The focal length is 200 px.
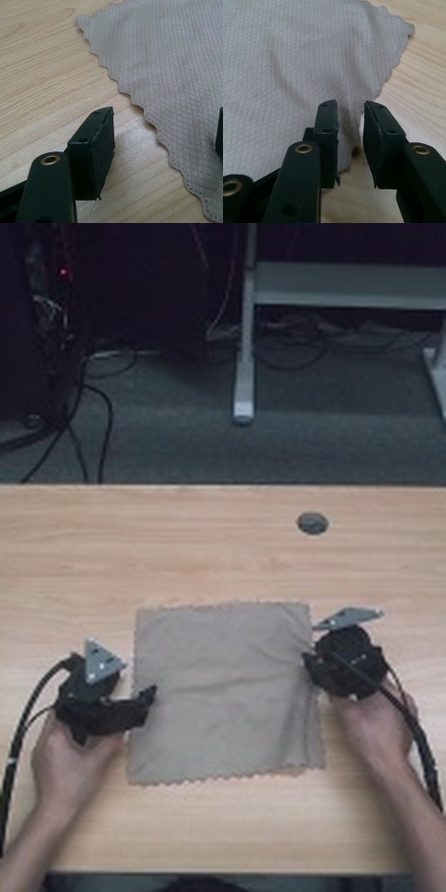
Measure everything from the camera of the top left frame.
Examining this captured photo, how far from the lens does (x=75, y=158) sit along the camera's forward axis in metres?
0.07

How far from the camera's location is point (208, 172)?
0.09m

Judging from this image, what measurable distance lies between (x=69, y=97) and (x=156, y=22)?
0.302 ft

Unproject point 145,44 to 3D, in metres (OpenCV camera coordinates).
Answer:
(0.025, -0.050, 0.146)

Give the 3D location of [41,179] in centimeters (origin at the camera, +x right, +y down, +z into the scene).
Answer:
(-1.9, 1.9, 6.1)

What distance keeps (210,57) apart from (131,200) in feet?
0.35

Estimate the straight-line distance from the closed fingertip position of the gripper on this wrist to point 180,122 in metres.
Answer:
0.01

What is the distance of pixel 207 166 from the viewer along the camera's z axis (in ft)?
0.31

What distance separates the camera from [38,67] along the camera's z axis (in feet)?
0.48

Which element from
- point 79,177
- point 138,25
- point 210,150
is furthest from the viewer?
point 138,25

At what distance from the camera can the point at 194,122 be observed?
0.357ft

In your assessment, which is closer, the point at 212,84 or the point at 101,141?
the point at 101,141

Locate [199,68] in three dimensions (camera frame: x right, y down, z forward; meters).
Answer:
(0.059, -0.029, 0.128)

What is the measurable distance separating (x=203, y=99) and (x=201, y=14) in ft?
0.28

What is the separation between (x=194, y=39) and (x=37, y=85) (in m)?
0.12

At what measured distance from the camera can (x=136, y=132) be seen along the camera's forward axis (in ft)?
0.36

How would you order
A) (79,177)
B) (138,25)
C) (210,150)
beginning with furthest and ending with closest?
(138,25) > (210,150) > (79,177)

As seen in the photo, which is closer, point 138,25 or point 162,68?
point 162,68

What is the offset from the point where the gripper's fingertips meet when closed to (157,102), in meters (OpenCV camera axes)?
(-0.001, -0.013, 0.009)

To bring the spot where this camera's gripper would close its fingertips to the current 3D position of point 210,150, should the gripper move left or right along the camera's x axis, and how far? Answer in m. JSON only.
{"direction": "right", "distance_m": 0.022}

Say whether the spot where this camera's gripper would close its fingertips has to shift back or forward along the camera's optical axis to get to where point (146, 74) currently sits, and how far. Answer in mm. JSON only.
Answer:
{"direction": "forward", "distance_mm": 21}

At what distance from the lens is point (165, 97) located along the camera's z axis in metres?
0.12

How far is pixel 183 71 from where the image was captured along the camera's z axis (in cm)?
12.8

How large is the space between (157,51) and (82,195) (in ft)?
0.35

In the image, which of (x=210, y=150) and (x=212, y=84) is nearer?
(x=210, y=150)

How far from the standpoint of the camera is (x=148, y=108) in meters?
0.12
